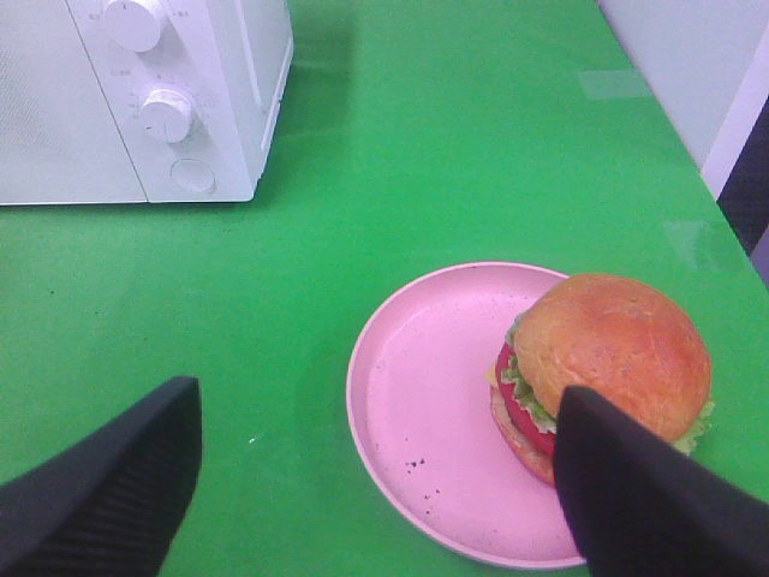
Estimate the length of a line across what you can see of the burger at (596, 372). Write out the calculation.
True size ≈ 12.3 cm
Endpoints: (490, 397), (706, 347)
Size in the image = sqrt((706 - 490)^2 + (397 - 347)^2) = 222 px
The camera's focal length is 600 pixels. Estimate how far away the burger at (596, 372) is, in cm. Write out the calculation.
Distance = focal length * true size / size in the image = 600 * 12.3 / 222 = 33.2 cm
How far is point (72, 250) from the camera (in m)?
0.520
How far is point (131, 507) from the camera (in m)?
0.078
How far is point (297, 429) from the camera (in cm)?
39.3
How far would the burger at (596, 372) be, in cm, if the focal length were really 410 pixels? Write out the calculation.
Distance = focal length * true size / size in the image = 410 * 12.3 / 222 = 22.7 cm
